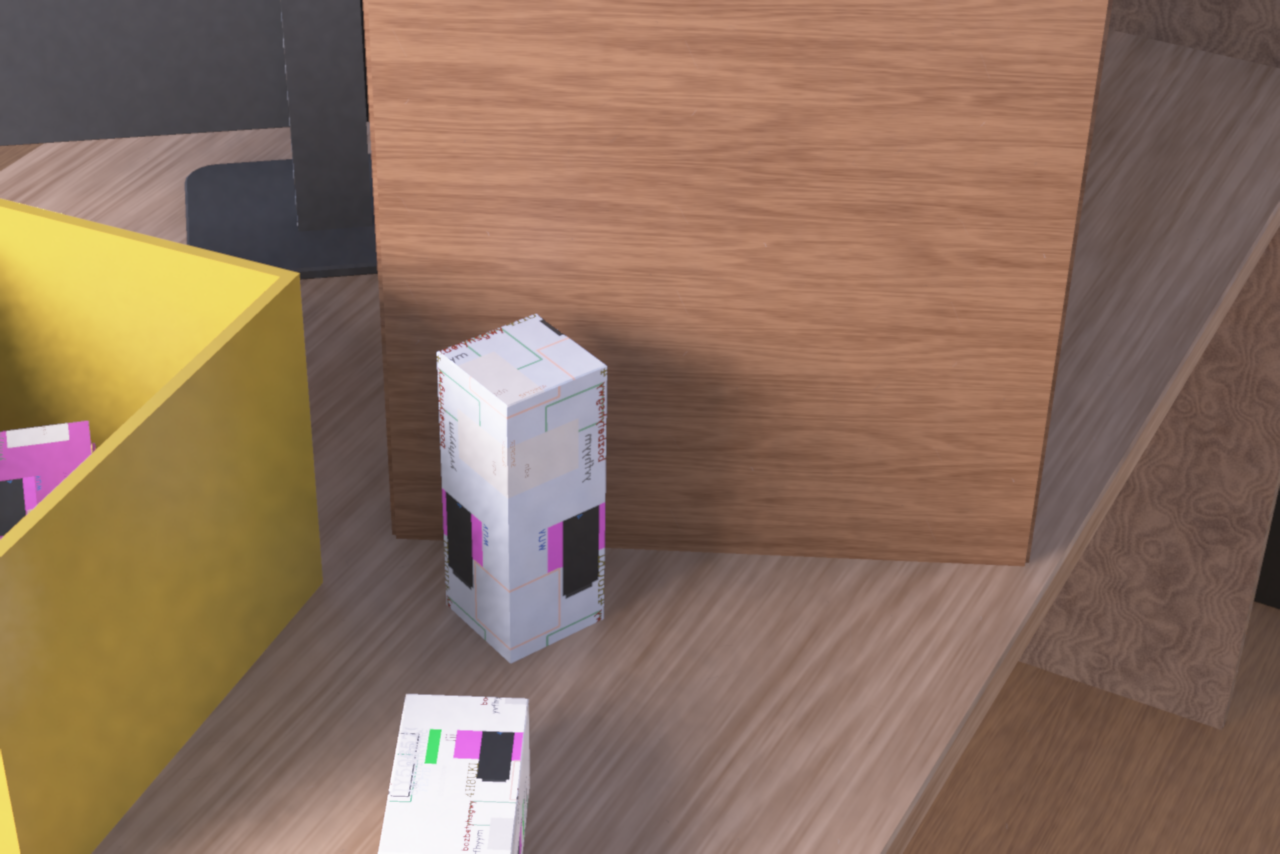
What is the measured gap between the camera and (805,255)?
1310mm

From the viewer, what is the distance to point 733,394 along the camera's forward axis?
1.37m

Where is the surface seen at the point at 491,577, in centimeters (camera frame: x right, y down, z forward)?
(-8.5, 8.6, 132.7)

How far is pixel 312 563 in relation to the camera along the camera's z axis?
1385 mm

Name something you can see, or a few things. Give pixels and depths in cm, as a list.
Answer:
- box (523, 484): 128.0 cm

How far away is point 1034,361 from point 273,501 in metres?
0.45

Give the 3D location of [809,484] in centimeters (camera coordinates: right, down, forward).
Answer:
(10.3, 3.5, 140.3)

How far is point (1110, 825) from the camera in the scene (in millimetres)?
2288

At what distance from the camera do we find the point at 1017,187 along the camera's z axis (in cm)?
127.8

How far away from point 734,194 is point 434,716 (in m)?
0.33

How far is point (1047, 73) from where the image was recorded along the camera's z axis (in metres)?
1.24

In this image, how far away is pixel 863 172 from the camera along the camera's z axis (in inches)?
50.30

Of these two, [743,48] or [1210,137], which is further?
[1210,137]

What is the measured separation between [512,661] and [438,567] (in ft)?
0.33

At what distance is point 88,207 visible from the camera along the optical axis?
176.9 centimetres

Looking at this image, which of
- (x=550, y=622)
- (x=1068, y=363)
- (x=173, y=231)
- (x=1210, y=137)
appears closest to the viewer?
(x=550, y=622)

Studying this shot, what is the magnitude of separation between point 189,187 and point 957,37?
75.3 centimetres

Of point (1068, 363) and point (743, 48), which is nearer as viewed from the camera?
point (743, 48)
